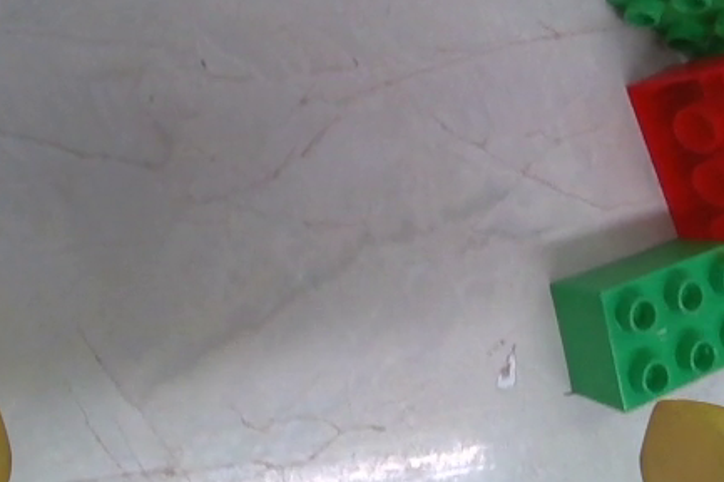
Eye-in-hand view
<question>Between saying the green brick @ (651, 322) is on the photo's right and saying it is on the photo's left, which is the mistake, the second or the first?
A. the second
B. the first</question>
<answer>A. the second</answer>
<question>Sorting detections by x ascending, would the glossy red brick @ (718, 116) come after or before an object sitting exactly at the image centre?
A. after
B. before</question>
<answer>A. after</answer>
